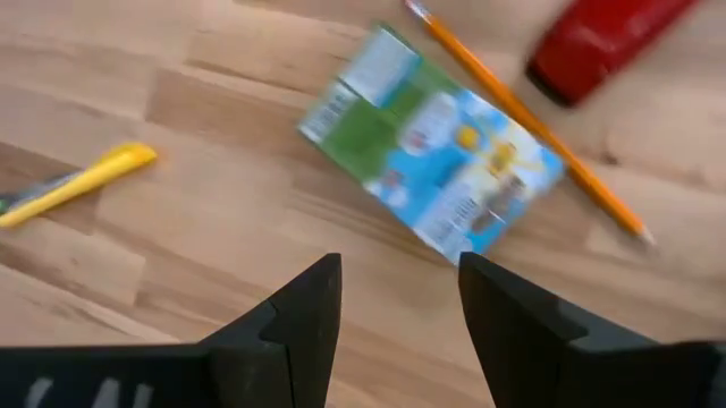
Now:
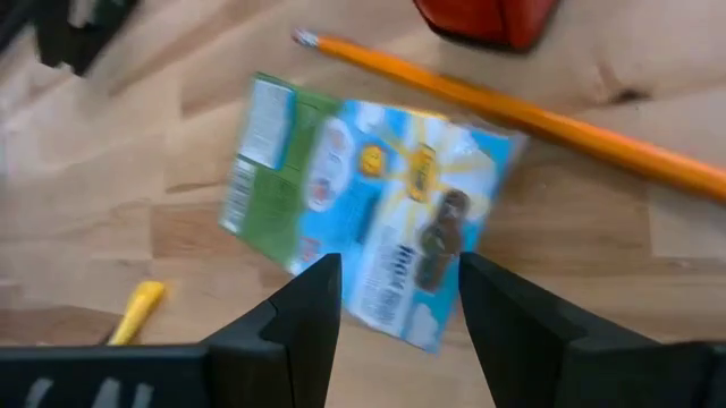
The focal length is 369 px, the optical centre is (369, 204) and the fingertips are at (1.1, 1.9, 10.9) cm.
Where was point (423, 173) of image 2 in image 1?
[502, 160]
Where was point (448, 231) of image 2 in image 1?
[505, 201]
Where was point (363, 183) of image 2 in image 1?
[454, 148]
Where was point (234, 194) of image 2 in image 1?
[323, 109]
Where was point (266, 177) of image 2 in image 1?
[364, 109]
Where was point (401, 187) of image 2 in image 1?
[483, 162]
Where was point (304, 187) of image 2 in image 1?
[401, 132]
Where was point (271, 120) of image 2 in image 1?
[385, 68]
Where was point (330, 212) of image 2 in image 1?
[420, 159]
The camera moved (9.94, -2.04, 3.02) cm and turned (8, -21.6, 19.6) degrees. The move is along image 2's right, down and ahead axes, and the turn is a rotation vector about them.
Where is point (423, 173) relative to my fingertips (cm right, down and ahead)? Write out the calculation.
Same point in image 1: (502, 160)
Lens distortion: small
Without the rotation = (502, 160) rotated by (-8, 21.6, -19.6) degrees = (666, 129)
Parallax in x = 666 − 423 = 243 px
Pixels from centre = 666 − 369 = 297 px
Depth = (focal length × move right − pixels from centre × move ahead) / parallax = (369 × 9.94 − 297 × 3.02) / 243 = (3667.86 − 896.94) / 243 = 2770.92 / 243 = 11.4 cm
Right of the camera = (x − centre x) × depth / focal length = (423 − 369) × 11.4 / 369 = 1.7 cm
Down from the camera = (y − centre y) × depth / focal length = (173 − 204) × 11.4 / 369 = -1.0 cm
Offset = (right, down, depth) − fingertips = (1.7, -1.0, 11.4) − (1.1, 1.9, 10.9) = (0.6, -2.9, 0.5) cm
Between the fingers? no
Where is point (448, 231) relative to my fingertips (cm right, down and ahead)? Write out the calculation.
Same point in image 1: (505, 201)
Lens distortion: small
Without the rotation = (505, 201) rotated by (-8, 21.6, -19.6) degrees = (694, 173)
Parallax in x = 694 − 448 = 246 px
Pixels from centre = 694 − 369 = 325 px
Depth = (focal length × move right − pixels from centre × move ahead) / parallax = (369 × 9.94 − 325 × 3.02) / 246 = (3667.86 − 981.5) / 246 = 2686.36 / 246 = 10.9 cm
Right of the camera = (x − centre x) × depth / focal length = (448 − 369) × 10.9 / 369 = 2.3 cm
Down from the camera = (y − centre y) × depth / focal length = (231 − 204) × 10.9 / 369 = 0.8 cm
Offset = (right, down, depth) − fingertips = (2.3, 0.8, 10.9) − (1.1, 1.9, 10.9) = (1.2, -1.1, 0.0) cm
Between the fingers? yes
